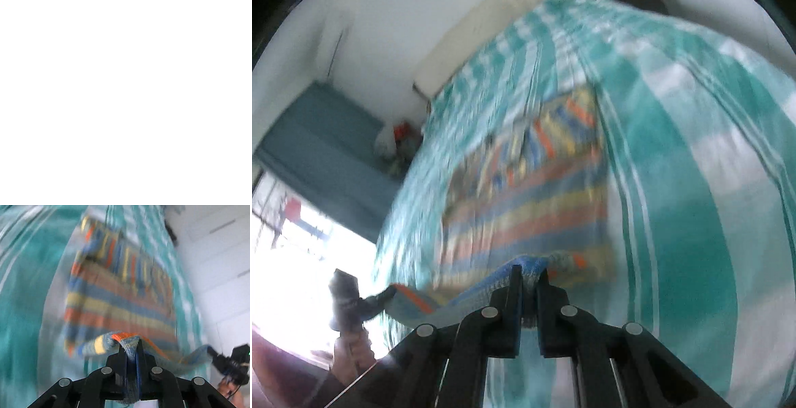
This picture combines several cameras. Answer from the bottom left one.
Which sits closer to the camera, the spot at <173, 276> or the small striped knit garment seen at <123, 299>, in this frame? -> The small striped knit garment seen at <123, 299> is closer.
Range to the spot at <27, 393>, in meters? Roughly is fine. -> I'd say 0.12 meters.
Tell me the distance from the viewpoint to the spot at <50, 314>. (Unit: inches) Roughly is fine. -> 7 inches or so.
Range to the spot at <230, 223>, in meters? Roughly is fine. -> Looks like 1.17 meters.
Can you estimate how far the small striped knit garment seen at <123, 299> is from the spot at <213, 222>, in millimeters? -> Close to 2020 millimeters.
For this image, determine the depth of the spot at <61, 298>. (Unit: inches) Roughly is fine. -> The depth is 8 inches.
